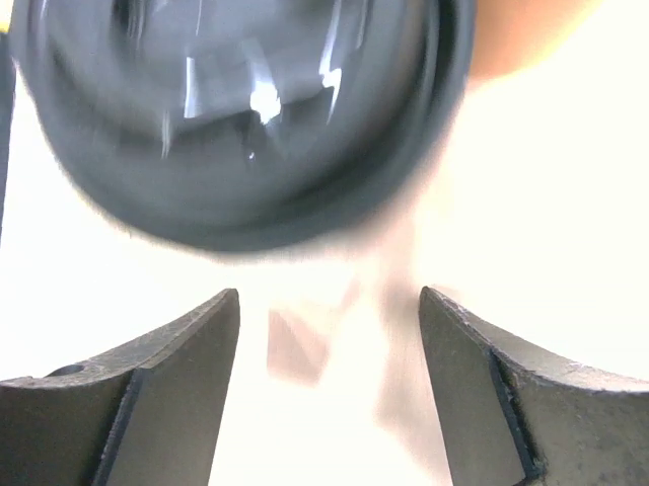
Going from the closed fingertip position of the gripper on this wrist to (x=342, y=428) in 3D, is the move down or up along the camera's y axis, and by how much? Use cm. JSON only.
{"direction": "down", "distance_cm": 5.3}

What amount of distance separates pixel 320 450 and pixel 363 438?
0.72 inches

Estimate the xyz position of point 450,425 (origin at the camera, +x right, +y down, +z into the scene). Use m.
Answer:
(0.033, 0.050, 0.111)

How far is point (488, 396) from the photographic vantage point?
0.084 meters

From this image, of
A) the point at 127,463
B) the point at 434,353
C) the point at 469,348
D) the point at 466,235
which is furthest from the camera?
the point at 466,235

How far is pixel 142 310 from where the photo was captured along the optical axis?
0.595 feet

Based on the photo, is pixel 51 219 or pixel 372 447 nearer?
pixel 372 447

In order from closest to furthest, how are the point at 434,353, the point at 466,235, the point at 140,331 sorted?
the point at 434,353 < the point at 466,235 < the point at 140,331

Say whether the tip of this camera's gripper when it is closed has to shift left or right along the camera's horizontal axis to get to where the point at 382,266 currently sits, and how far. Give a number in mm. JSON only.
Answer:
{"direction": "right", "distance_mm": 21}

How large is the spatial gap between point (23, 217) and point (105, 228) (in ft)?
0.168

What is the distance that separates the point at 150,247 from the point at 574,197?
176 mm

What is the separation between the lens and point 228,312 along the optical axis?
133 millimetres

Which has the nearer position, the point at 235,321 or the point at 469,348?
the point at 469,348

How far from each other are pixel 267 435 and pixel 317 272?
0.071 m

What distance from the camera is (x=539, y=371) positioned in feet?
0.237

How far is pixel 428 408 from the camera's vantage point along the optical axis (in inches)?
5.91

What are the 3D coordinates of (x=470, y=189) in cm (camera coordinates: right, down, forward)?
(5.2, -2.3, 15.2)

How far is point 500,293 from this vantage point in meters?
0.147

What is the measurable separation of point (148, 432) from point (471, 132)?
142 mm

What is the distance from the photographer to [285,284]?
166 millimetres

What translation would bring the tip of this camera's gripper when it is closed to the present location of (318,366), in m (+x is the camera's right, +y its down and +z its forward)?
(-0.004, 0.029, 0.012)

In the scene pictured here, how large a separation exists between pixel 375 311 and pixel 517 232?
0.199 feet

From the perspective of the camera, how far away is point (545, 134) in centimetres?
14.7

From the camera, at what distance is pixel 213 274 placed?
174mm

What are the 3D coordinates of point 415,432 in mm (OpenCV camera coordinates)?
(31, 70, 151)

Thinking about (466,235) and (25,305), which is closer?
(466,235)

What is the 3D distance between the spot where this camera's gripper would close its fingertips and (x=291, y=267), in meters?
0.025
